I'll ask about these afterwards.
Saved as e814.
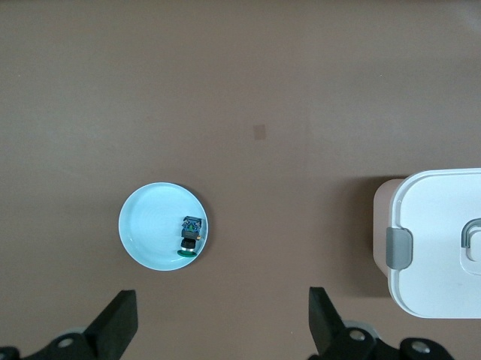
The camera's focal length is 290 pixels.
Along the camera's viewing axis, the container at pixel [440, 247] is 44.7 centimeters out.
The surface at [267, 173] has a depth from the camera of 59.6 centimeters.
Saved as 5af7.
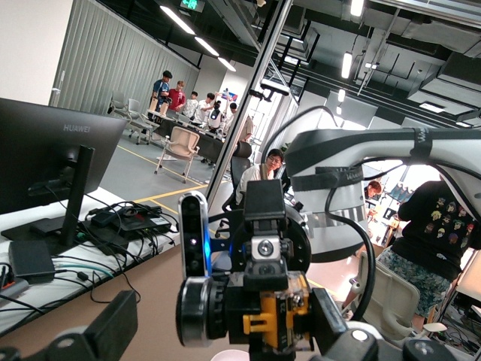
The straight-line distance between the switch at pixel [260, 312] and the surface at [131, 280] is 87.4 centimeters.
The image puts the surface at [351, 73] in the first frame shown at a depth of 57.2 centimeters.
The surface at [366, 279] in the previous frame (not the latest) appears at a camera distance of 61.0 centimeters.
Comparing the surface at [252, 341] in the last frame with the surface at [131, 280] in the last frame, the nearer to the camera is the surface at [252, 341] in the last frame.
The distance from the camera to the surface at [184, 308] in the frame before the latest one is 62.8 centimeters.
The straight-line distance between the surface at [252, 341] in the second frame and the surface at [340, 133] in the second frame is 29.9 centimeters.
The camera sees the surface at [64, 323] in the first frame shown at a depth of 63.9 centimeters.
